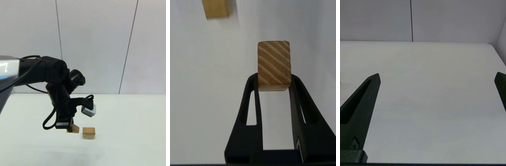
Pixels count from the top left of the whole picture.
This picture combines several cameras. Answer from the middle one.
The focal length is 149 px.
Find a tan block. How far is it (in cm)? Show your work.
Location: (215, 8)
Opposite edges: (204, 9), (230, 9)
Size in the image = 230 − 204 = 26 px
True size ≈ 3.4 cm
Depth = focal length × true size / size in the image = 149 × 3.4 / 26 = 19.5 cm
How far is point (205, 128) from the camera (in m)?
0.365
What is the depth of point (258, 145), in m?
0.070
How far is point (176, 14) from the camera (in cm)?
23.4
